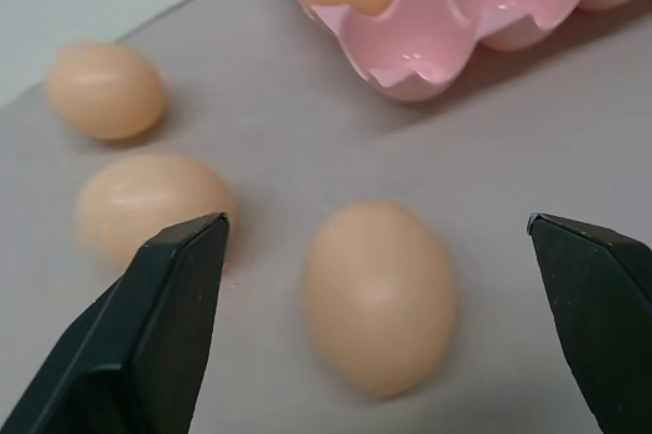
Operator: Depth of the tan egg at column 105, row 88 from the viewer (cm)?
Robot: 18.6 cm
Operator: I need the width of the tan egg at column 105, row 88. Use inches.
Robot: 1.8 in
